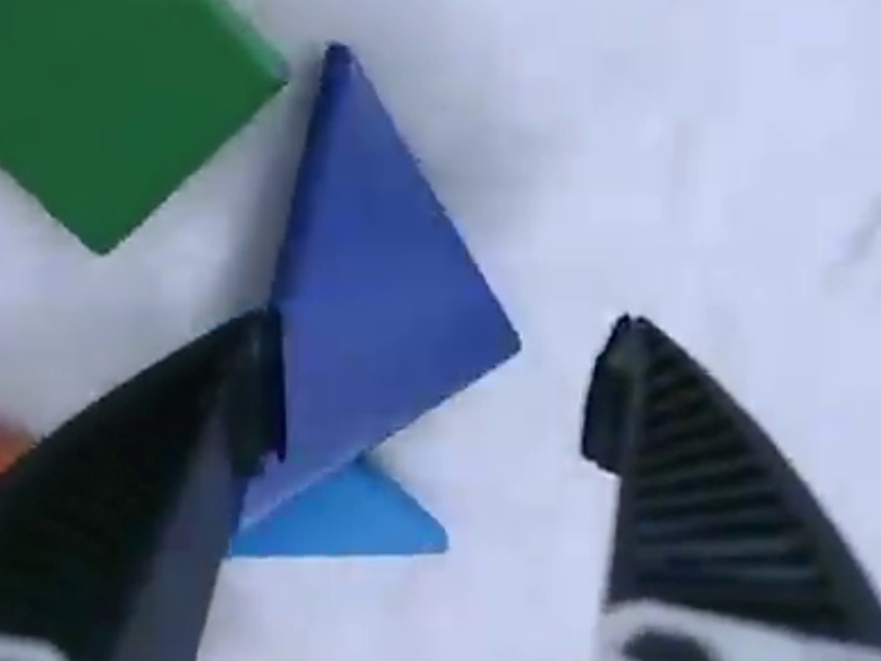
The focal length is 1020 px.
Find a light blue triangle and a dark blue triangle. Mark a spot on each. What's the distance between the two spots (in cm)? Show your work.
Light blue triangle: pixel (339, 514), depth ≈ 14.9 cm
Dark blue triangle: pixel (373, 262), depth ≈ 13.0 cm
Offset in the image plane ≈ 3.8 cm
Depth offset = 14.9 - 13.0 = 1.9 cm
Distance = sqrt(offset in the image plane^2 + depth offset^2) = sqrt(3.8^2 + 1.9^2) = 4.2 cm
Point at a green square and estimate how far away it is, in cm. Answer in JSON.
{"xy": [96, 60], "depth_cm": 12.5}
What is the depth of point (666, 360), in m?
0.11
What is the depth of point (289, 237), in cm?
13.0
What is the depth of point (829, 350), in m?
0.15
